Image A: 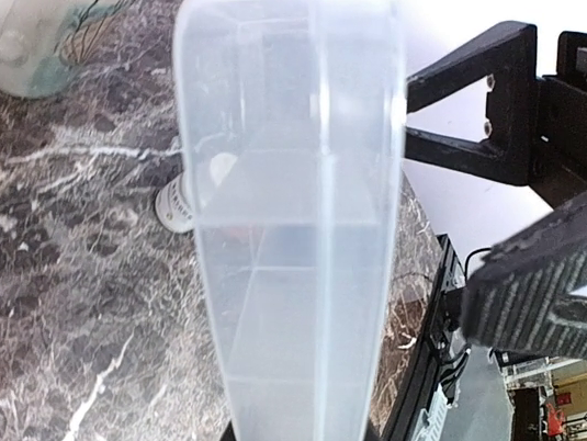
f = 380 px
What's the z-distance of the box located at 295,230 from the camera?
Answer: About 4.4 cm.
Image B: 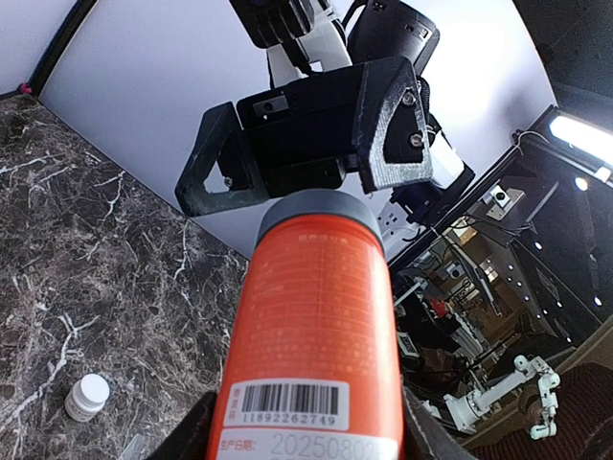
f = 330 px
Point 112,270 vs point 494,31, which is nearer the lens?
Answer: Point 112,270.
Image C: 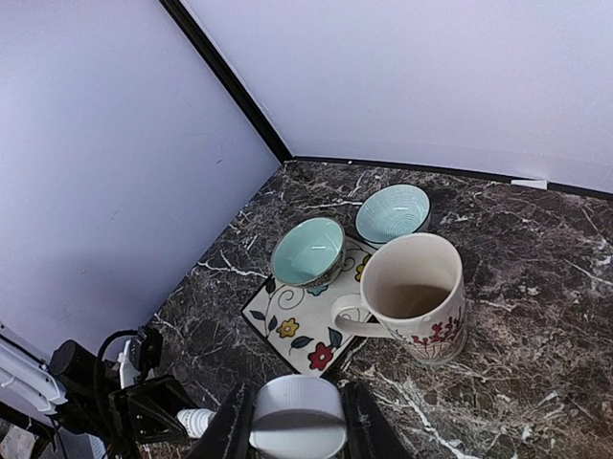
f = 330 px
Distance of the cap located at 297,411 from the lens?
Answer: About 7.6 cm.
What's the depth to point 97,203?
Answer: About 62.3 cm.
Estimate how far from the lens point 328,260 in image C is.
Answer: About 48.0 cm.
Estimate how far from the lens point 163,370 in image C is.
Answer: About 55.7 cm.
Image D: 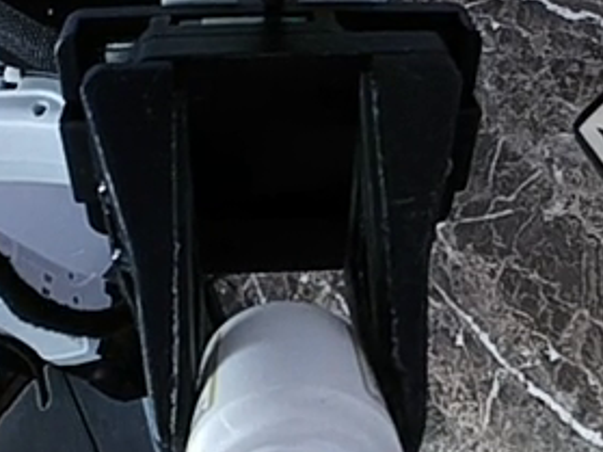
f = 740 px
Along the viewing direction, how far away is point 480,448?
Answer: About 45.3 cm.
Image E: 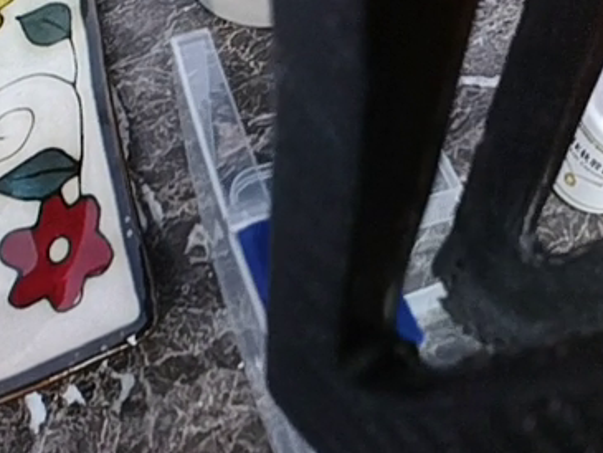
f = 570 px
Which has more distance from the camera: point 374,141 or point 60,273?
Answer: Point 60,273.
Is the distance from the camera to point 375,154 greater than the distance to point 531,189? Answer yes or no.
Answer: No.
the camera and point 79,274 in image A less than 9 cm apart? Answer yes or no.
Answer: No.
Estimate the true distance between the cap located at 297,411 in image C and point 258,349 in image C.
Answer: About 43.3 cm.
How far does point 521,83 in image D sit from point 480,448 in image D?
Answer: About 26.2 cm.
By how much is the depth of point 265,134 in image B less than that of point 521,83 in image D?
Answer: 32.7 cm.
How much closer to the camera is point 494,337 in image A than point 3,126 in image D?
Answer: 23.7 cm.
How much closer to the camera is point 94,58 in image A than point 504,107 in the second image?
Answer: 47.6 cm.
